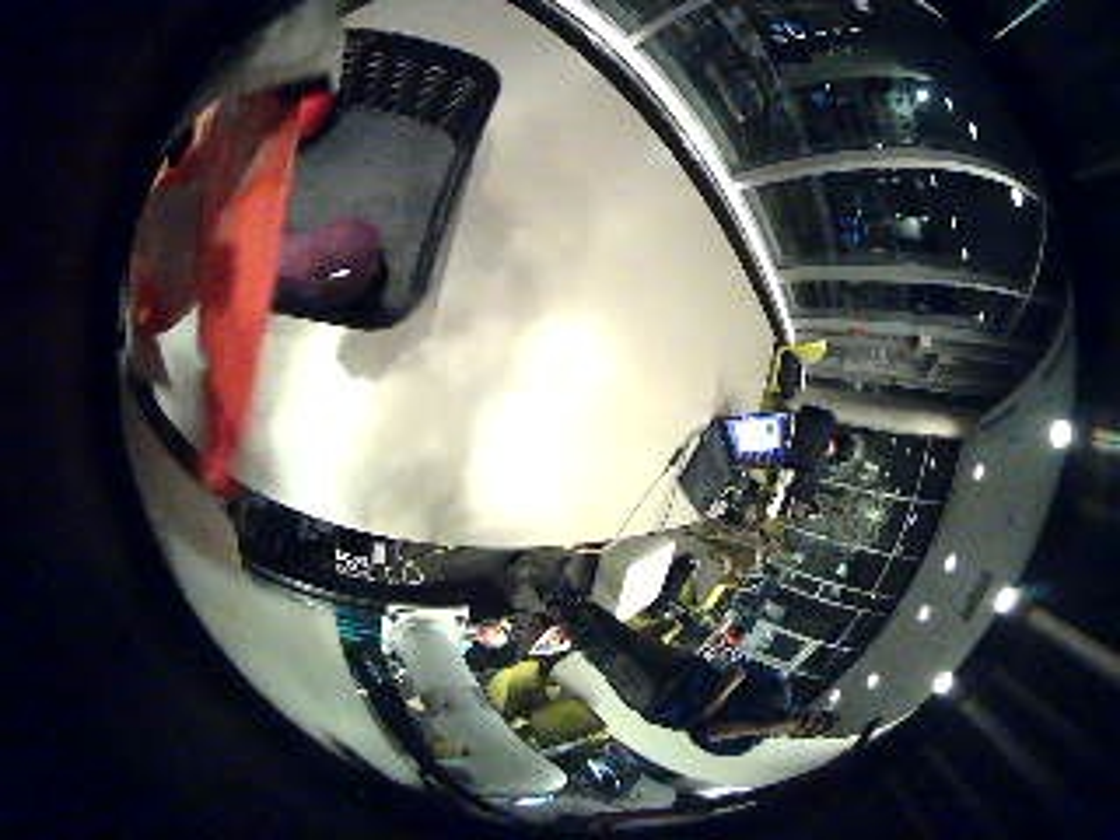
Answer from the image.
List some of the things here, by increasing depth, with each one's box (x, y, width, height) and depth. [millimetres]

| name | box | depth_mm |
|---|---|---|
| white table | [238, 0, 536, 546] | 457 |
| computer monitor | [721, 413, 70, 49] | 793 |

